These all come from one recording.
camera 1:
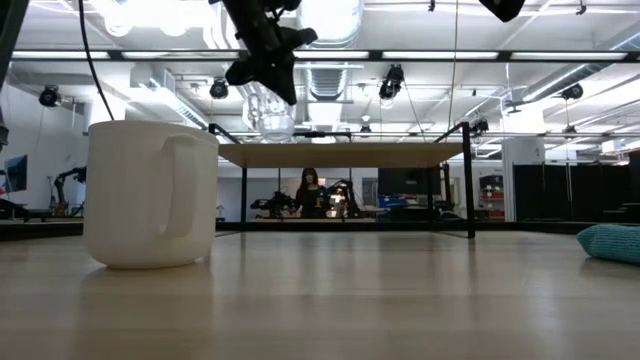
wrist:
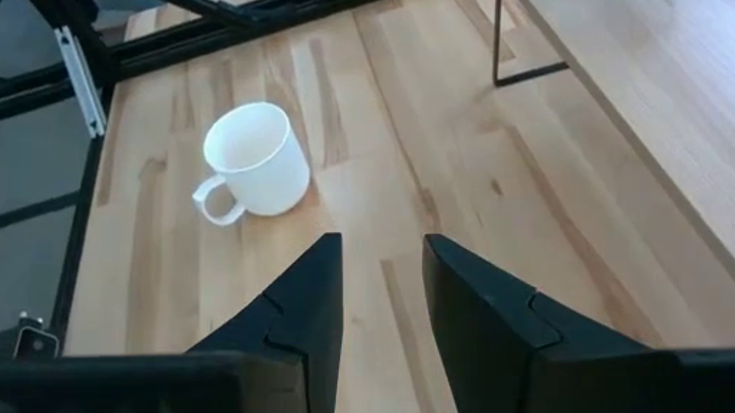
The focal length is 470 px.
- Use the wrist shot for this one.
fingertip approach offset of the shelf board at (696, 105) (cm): 18.8
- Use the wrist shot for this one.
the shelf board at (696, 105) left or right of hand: right
